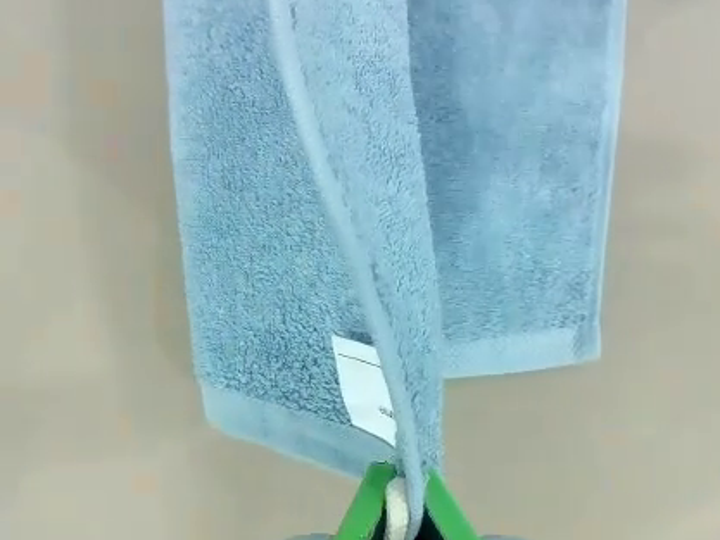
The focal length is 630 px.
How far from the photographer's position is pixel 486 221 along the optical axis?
25.2cm

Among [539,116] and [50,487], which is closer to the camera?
[539,116]

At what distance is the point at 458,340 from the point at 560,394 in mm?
62

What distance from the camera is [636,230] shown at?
261 millimetres

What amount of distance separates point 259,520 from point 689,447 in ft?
0.781

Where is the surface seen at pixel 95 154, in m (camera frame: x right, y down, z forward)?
(-0.103, -0.047, 0.228)

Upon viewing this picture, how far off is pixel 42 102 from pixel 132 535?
212 mm

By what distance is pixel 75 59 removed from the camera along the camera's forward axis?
0.706 ft

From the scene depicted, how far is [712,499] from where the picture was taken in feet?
1.066

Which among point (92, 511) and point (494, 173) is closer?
point (494, 173)

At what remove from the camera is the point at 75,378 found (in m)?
0.255

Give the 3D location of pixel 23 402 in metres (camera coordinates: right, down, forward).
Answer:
(-0.156, 0.057, 0.256)

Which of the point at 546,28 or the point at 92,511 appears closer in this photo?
the point at 546,28

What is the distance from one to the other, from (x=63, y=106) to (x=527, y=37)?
0.182 meters

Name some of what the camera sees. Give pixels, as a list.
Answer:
- label (365, 383)
- towel (292, 206)

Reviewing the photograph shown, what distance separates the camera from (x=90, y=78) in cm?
21.8

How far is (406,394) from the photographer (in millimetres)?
135

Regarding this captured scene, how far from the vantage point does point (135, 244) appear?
24.1cm
